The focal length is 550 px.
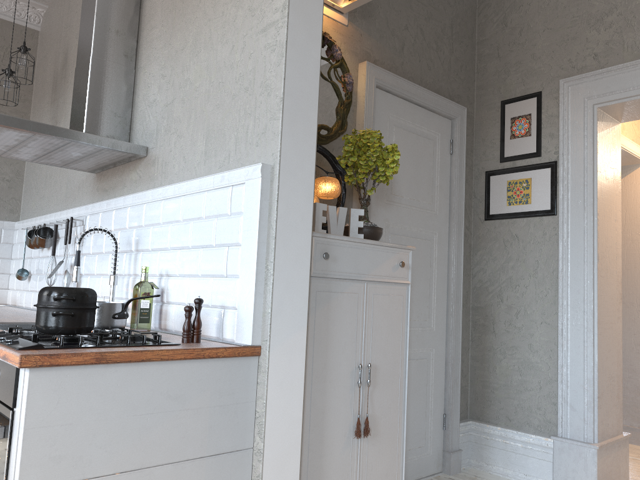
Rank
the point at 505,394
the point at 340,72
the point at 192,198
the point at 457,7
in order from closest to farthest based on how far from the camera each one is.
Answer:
1. the point at 192,198
2. the point at 340,72
3. the point at 505,394
4. the point at 457,7

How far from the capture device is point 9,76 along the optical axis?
153 inches

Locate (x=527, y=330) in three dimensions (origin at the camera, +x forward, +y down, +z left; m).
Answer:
(3.36, 0.55, -1.11)

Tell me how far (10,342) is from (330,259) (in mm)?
1126

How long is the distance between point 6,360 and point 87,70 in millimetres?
1890

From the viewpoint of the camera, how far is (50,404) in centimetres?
151

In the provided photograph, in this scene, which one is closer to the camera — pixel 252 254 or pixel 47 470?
pixel 47 470

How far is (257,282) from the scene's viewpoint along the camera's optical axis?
6.53 ft

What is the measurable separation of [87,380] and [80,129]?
5.82 feet

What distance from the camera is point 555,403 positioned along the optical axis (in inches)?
126

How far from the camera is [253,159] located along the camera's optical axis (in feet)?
7.03

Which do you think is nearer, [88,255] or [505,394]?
[88,255]

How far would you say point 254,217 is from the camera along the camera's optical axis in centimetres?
203

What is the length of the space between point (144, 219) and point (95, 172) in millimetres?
856

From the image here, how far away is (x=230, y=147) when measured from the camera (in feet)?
7.46

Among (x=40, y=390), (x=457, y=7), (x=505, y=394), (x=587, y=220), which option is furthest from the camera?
(x=457, y=7)

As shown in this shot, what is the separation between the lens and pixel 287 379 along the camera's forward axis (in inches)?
79.0

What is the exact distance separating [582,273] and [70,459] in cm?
268

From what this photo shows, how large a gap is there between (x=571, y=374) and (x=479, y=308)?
2.31 ft

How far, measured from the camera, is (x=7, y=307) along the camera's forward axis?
3963 millimetres

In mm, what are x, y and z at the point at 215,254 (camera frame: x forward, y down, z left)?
(2188, 56, 506)

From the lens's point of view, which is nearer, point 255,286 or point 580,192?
point 255,286

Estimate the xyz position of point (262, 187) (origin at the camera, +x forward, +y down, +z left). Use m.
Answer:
(2.02, -0.19, 0.30)
